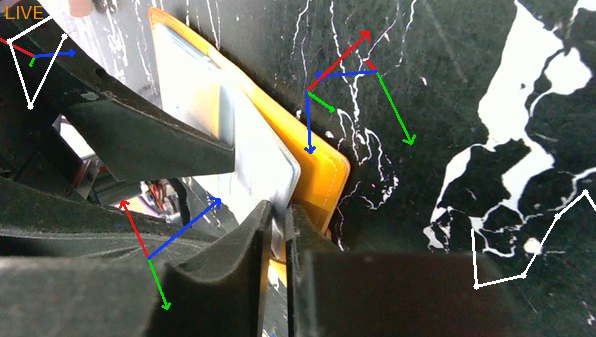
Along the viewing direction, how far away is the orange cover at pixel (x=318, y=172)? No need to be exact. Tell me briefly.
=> Close to 13 cm.
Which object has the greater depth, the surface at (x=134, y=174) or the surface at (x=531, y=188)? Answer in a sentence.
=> It would be the surface at (x=134, y=174).
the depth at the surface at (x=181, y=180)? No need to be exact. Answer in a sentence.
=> It's roughly 31 cm from the lens.
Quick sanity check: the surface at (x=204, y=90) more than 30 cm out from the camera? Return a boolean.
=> false
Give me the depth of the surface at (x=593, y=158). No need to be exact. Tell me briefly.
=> 7 cm or so.
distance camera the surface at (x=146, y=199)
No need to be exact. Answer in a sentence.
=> I'd estimate 38 cm.
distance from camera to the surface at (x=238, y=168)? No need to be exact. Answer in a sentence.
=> I'd say 18 cm.
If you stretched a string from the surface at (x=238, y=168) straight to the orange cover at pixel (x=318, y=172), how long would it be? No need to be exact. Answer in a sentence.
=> It comes to 7 cm.
